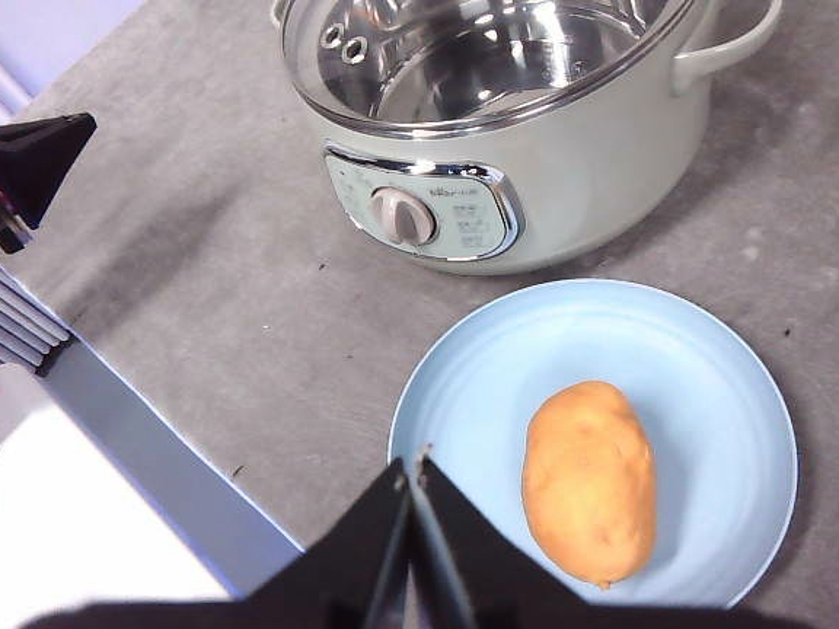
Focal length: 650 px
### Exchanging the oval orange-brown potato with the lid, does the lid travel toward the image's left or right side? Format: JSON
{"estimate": "right"}

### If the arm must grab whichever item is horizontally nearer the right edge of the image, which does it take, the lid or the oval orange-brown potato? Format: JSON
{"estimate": "the oval orange-brown potato"}

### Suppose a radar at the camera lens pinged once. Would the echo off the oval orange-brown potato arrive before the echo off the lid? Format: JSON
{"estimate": "yes"}

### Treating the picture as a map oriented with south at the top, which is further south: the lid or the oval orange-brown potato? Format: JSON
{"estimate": "the lid"}

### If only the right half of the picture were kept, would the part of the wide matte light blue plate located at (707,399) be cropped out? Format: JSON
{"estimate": "no"}

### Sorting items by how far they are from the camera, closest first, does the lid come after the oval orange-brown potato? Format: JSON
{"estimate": "yes"}

